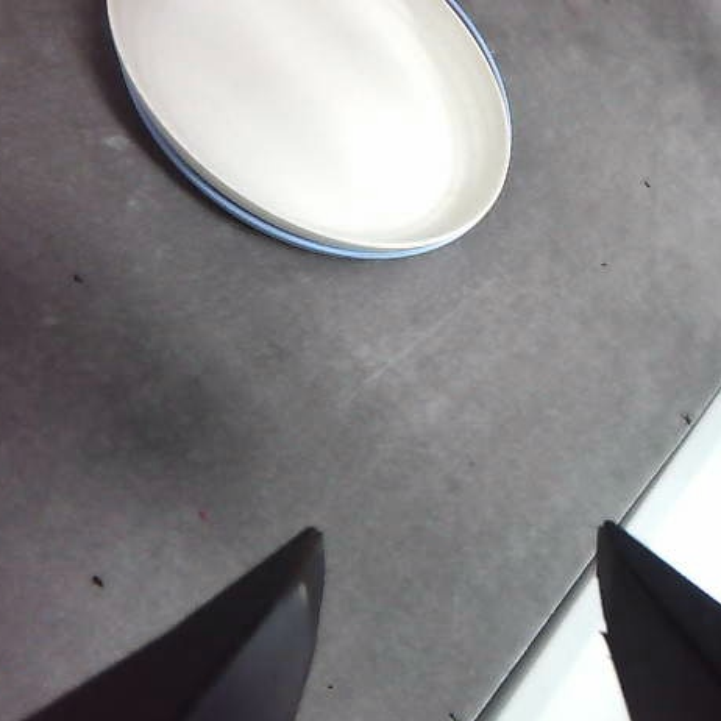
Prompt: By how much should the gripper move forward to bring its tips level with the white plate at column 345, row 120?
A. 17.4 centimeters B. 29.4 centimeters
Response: B.

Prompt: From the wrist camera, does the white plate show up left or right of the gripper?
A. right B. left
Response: B.

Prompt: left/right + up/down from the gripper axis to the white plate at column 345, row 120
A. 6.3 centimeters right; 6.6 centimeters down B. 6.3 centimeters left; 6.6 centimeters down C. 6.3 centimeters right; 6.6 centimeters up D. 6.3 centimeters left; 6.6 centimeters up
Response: D.

